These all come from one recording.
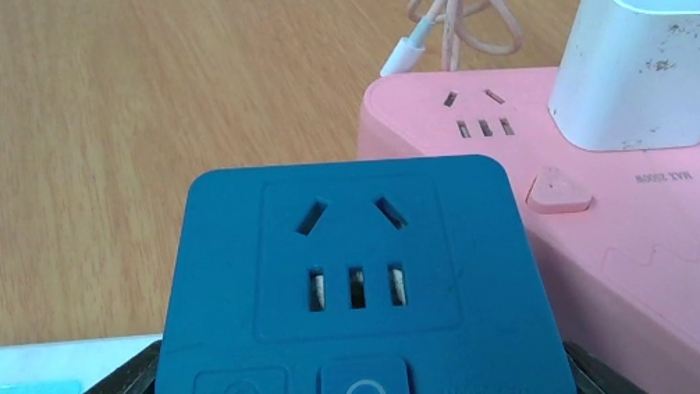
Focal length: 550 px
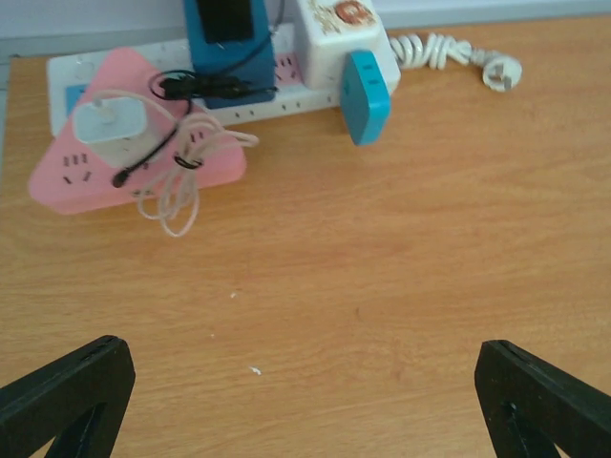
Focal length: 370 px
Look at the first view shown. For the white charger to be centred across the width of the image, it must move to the left.
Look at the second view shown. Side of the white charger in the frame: left.
